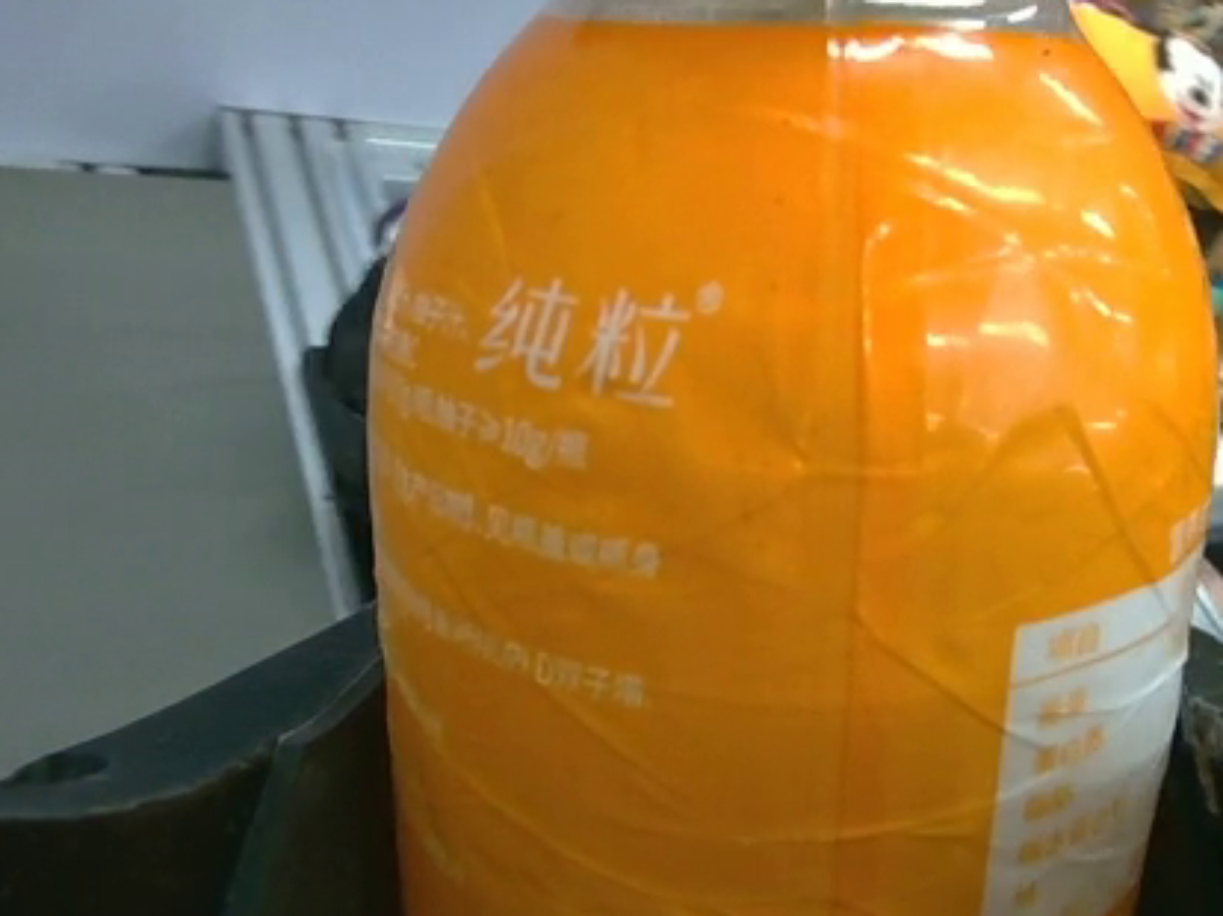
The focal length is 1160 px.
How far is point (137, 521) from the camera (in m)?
0.528
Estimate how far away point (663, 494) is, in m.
0.068
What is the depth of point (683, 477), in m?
0.068
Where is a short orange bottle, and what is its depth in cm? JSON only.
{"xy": [793, 376], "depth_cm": 6.7}
